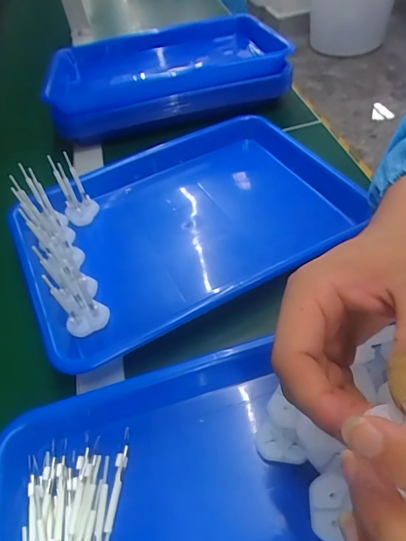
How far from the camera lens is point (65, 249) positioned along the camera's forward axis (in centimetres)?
39.7

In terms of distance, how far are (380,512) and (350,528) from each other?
0.077 feet

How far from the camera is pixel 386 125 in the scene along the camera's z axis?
178.2 cm

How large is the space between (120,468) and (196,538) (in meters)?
0.066

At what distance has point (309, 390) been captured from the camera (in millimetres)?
174

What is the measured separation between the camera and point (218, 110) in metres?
0.545

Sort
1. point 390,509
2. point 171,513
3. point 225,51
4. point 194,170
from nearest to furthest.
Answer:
point 390,509 < point 171,513 < point 194,170 < point 225,51

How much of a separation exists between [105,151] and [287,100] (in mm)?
278

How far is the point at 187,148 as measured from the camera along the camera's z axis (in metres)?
0.502

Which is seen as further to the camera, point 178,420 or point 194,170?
point 194,170

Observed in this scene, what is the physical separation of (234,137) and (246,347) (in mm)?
319

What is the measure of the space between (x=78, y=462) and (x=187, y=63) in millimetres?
660

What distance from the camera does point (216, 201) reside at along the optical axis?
0.454 m

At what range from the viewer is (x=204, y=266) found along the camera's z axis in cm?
39.1

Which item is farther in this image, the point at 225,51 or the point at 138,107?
the point at 225,51

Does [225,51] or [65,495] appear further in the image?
[225,51]

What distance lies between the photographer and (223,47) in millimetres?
702

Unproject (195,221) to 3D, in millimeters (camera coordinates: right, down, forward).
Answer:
(-8, -52, 428)

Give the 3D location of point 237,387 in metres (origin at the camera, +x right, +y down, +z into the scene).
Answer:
(0.027, 0.090, 0.307)

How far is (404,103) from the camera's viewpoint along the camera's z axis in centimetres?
208.5

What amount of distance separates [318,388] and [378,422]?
4.8 centimetres

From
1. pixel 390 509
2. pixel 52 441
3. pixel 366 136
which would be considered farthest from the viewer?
pixel 366 136

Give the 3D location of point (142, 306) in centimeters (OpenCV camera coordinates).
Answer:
(-5.6, 3.3, 36.7)
